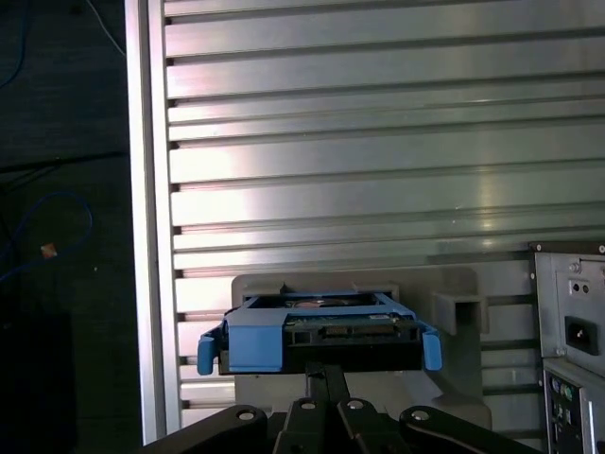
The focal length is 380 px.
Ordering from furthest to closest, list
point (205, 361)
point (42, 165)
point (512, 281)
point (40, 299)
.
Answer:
point (40, 299)
point (42, 165)
point (512, 281)
point (205, 361)

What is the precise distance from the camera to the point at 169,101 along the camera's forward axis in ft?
1.145

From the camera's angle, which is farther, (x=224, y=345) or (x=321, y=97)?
(x=321, y=97)

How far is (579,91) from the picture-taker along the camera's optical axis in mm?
336

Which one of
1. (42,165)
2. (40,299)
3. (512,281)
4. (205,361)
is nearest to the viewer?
(205,361)

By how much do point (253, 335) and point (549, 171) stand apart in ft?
1.014

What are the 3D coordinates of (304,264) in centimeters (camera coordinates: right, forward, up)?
(0.2, 33.9, -3.0)

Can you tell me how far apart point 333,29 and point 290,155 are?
0.123m

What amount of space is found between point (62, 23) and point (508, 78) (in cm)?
141.3

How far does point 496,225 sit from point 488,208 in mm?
17

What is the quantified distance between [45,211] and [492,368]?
1314mm

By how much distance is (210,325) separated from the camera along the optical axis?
13.33 inches

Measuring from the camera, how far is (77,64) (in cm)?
120.0

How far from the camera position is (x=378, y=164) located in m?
0.339

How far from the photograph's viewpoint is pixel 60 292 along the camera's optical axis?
1164 mm

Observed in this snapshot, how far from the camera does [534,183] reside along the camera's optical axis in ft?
1.097

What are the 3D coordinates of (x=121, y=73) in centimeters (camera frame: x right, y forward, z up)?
(-58.5, 119.2, 51.0)

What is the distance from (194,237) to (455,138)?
10.02 inches

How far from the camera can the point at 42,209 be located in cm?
117.7

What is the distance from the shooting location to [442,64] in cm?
33.9

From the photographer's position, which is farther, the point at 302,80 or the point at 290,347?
the point at 302,80

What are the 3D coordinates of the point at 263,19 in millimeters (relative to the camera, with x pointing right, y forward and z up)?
(-37, 345, 198)

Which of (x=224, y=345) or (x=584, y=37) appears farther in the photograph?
(x=584, y=37)
